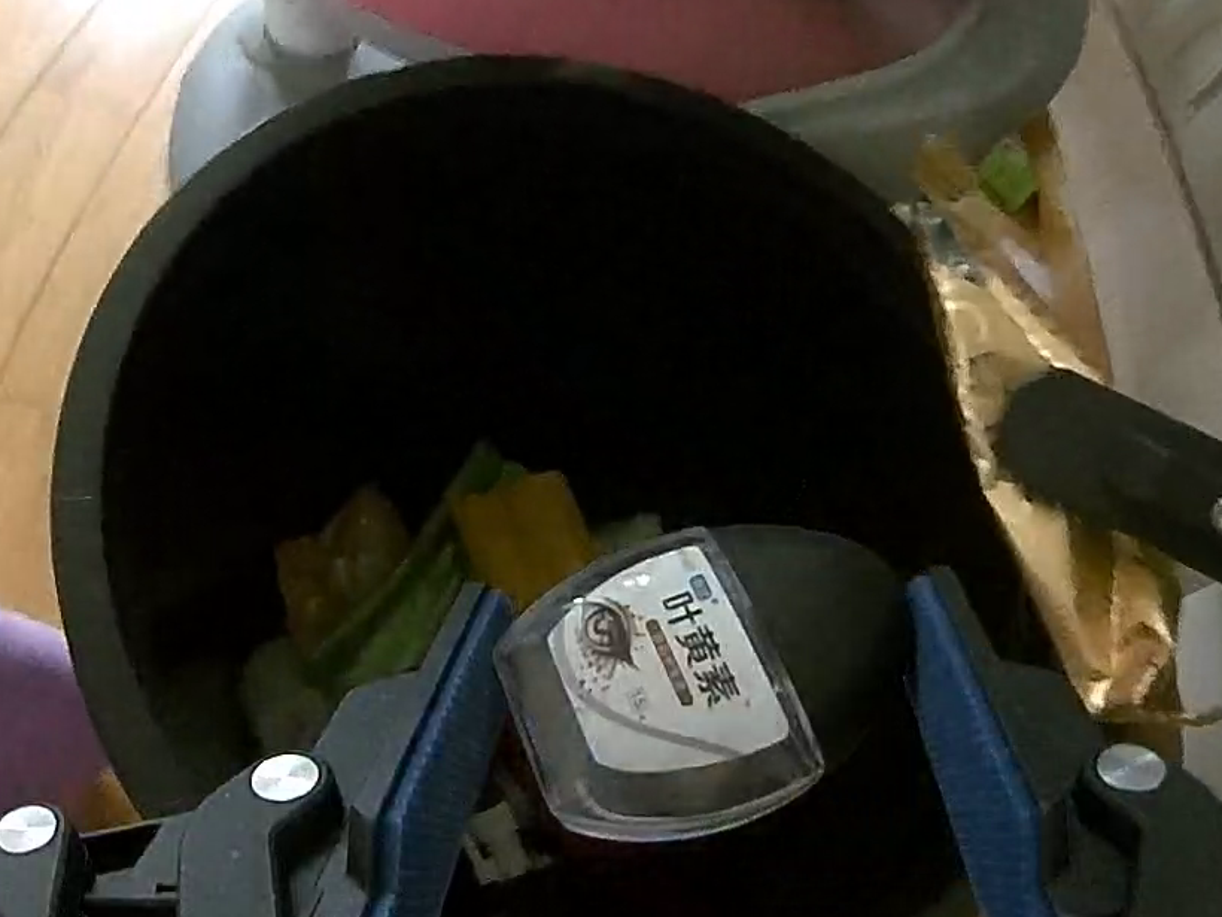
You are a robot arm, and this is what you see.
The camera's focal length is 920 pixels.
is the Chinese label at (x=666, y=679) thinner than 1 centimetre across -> No
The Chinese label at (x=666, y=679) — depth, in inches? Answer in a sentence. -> Relative to the camera, the Chinese label at (x=666, y=679) sits at a depth of 4.3 inches.
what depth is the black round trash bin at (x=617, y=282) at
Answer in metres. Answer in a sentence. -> The black round trash bin at (x=617, y=282) appears at a camera distance of 0.351 metres.
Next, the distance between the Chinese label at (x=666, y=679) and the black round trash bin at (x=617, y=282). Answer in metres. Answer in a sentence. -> In the real scene, the Chinese label at (x=666, y=679) and the black round trash bin at (x=617, y=282) are separated by 0.255 metres, point to point.
